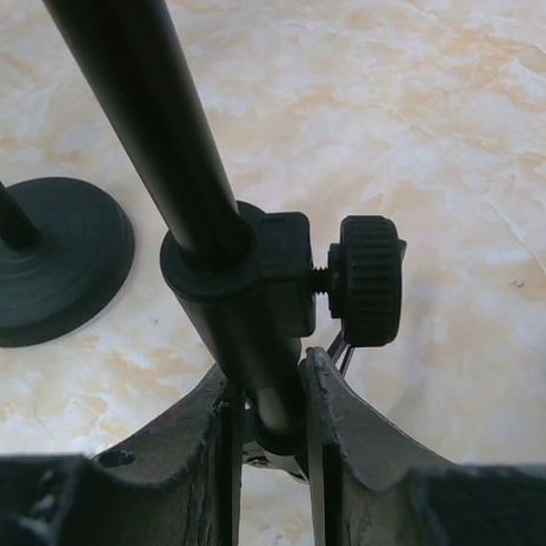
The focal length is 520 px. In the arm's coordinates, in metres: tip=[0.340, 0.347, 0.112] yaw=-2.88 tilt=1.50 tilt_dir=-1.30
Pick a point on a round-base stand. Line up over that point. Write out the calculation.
Round-base stand: pixel (16, 296)
Going straight down, the gripper lands at: (293, 464)
Offset right in the image: about -0.144 m
Offset up in the image: about 0.082 m
Image right, in the arm's axes = (cos(yaw), sin(yaw)) = (cos(-2.88), sin(-2.88)) = (-0.966, -0.259)
Image up, in the arm's axes = (-sin(yaw), cos(yaw)) = (0.259, -0.966)
Move = offset right * image right + offset up * image up = -0.144 * (-0.966, -0.259) + 0.082 * (0.259, -0.966) = (0.160, -0.042) m
New position = tip + move = (0.340, 0.347) + (0.160, -0.042) = (0.500, 0.305) m
Distance to move = sqrt(0.160^2 + (-0.042)^2) = 0.165 m
Lined up to begin with (within 0.02 m)? 0.165 >= 0.02, so no
